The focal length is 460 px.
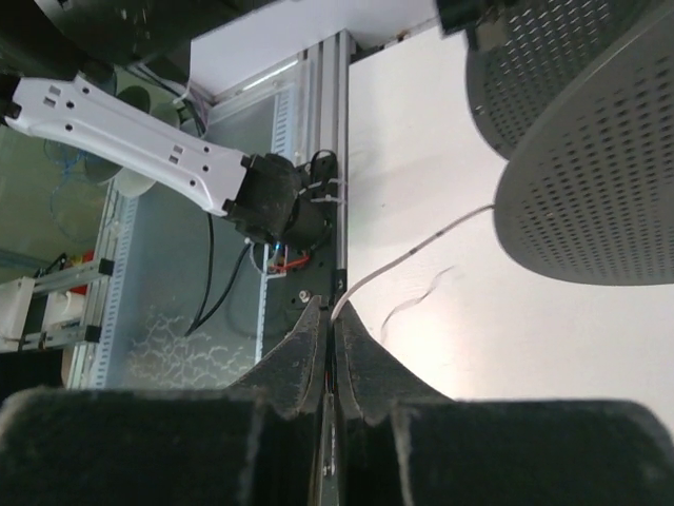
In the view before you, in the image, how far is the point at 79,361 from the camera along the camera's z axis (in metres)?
0.804

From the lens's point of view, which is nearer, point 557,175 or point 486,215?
point 557,175

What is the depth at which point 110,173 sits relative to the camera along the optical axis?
0.803 metres

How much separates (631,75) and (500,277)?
347 millimetres

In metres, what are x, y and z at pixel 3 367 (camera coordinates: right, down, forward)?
(-0.690, 0.237, 0.927)

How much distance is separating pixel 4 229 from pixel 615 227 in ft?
7.918

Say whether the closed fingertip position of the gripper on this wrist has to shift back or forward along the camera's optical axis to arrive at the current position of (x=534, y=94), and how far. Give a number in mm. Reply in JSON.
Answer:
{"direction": "forward", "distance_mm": 38}

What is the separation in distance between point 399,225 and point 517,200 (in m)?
0.364

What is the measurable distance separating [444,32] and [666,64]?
5.3 centimetres

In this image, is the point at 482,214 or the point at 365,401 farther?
the point at 482,214

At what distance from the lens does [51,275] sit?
36.39 inches

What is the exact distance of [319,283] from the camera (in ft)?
1.791

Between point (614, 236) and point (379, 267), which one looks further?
point (379, 267)

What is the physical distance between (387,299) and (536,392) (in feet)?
0.570

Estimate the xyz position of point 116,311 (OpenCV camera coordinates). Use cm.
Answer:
(-38.3, 10.2, 78.3)

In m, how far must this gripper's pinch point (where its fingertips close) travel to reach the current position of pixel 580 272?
0.130

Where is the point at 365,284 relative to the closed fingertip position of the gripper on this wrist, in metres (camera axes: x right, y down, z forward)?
(0.035, 0.019, 0.370)

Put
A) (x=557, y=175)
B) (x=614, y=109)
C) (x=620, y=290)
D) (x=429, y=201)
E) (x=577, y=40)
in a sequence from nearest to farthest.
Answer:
1. (x=614, y=109)
2. (x=557, y=175)
3. (x=577, y=40)
4. (x=620, y=290)
5. (x=429, y=201)

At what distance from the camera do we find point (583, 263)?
0.201 m

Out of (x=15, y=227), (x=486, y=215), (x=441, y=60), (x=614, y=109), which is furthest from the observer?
(x=15, y=227)

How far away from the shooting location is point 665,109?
114mm

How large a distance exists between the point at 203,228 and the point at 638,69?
2.205 ft

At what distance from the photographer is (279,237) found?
489 mm

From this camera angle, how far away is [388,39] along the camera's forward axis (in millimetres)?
664

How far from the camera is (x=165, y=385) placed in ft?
2.140

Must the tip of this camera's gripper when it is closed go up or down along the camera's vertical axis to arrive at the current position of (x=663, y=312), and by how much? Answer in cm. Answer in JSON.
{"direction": "down", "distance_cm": 3.0}

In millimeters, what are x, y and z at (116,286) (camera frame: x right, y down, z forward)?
(-395, 60, 809)
